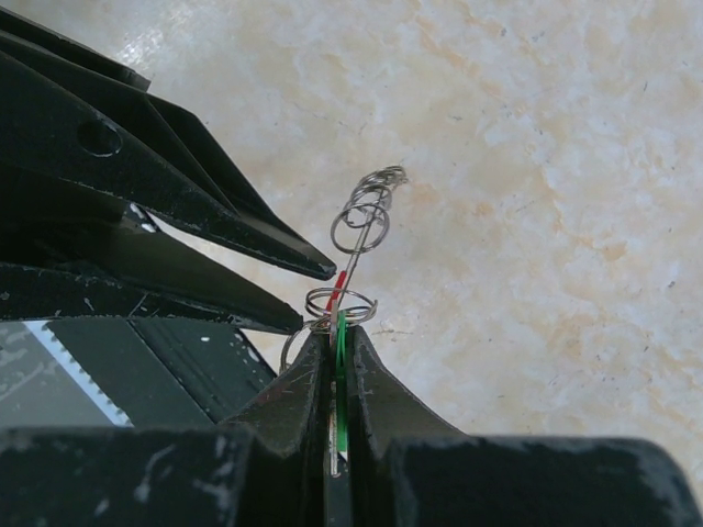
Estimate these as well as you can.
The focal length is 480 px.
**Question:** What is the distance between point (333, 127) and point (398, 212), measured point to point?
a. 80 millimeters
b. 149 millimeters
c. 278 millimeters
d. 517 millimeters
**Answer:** a. 80 millimeters

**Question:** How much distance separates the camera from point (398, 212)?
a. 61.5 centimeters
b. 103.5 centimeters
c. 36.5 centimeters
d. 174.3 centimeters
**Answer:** c. 36.5 centimeters

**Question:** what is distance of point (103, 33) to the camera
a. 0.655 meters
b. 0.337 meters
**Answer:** b. 0.337 meters

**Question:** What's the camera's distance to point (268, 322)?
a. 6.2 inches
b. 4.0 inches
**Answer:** a. 6.2 inches

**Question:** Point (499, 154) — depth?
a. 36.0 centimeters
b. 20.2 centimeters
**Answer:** a. 36.0 centimeters

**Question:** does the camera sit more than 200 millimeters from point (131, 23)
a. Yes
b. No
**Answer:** a. Yes

